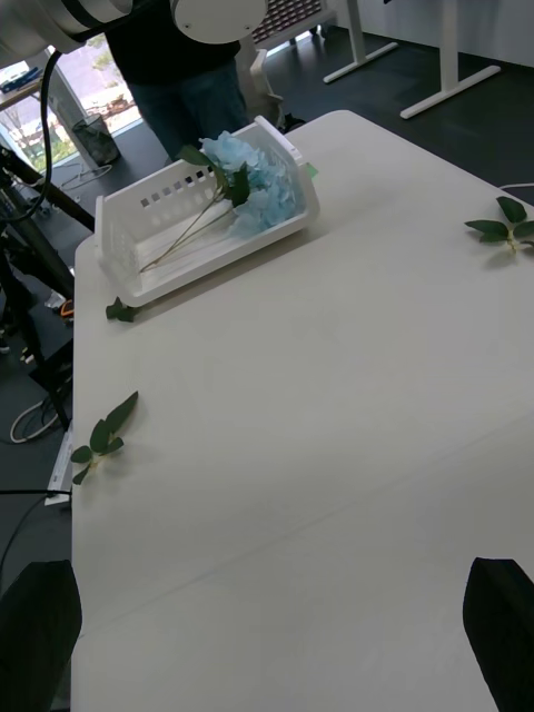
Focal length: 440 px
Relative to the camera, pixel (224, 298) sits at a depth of 71 cm.
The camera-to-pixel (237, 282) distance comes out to 73 cm.
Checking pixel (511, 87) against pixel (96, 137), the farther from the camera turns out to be pixel (96, 137).
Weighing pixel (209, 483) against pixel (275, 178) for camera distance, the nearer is pixel (209, 483).
